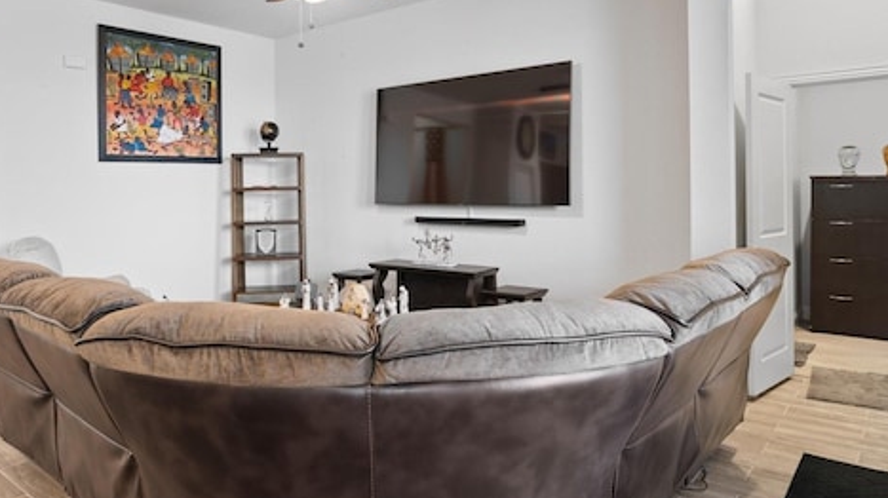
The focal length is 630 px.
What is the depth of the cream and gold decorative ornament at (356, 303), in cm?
324.4
